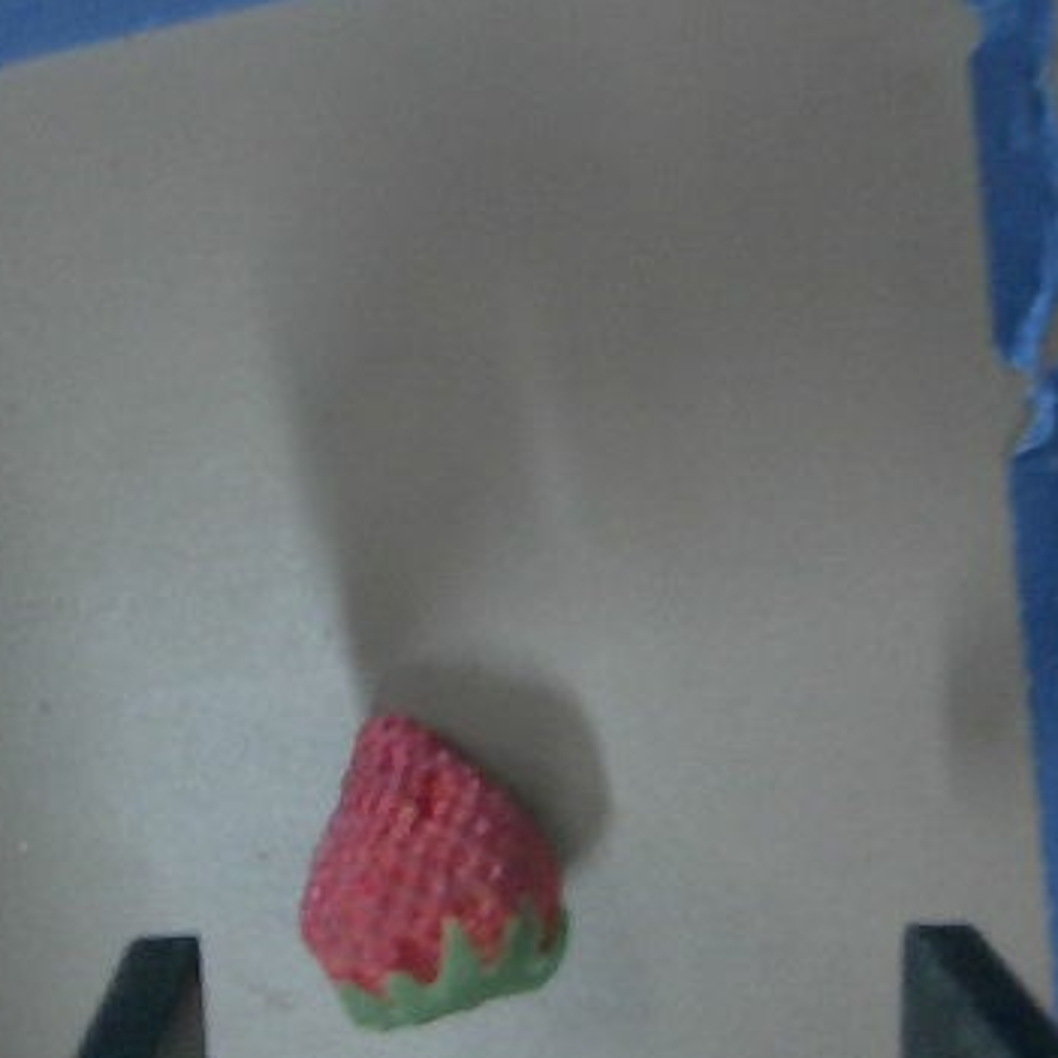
camera depth of the strawberry at pixel (432, 899):
20 centimeters.
the strawberry at pixel (432, 899) physical width:
4 centimeters.
